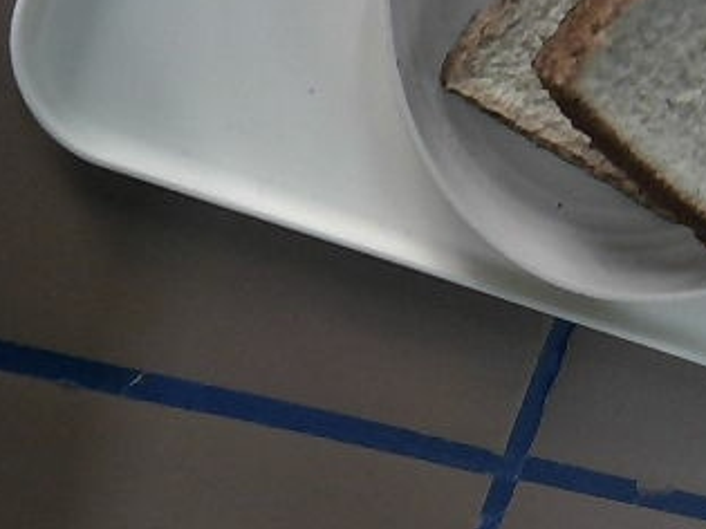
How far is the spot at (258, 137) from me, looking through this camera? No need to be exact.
The spot at (258, 137) sits about 0.32 m away.
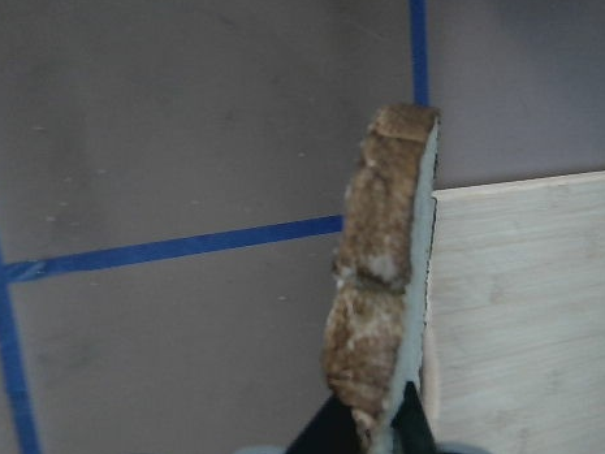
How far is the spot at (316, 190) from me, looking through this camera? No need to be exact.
The spot at (316, 190) sits about 0.34 m away.
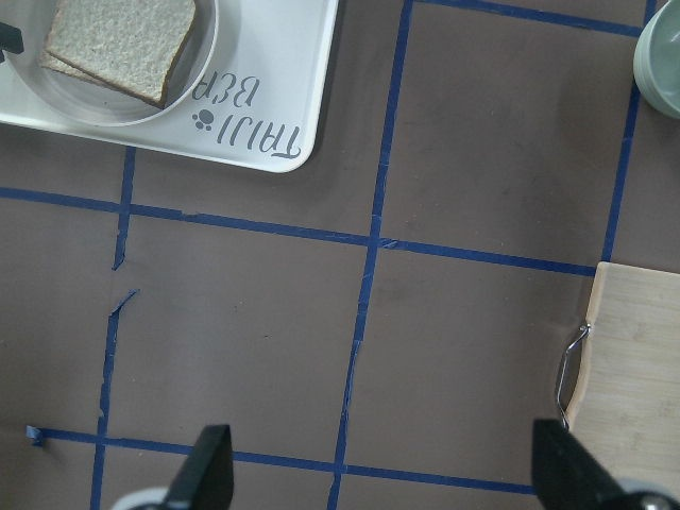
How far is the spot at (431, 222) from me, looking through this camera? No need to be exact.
The spot at (431, 222) sits about 0.49 m away.
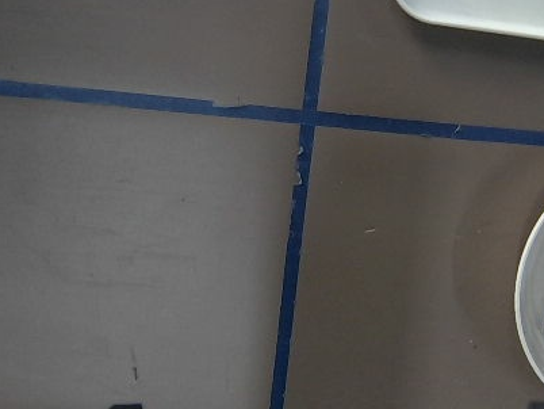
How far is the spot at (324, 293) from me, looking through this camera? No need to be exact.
The spot at (324, 293) sits about 0.44 m away.
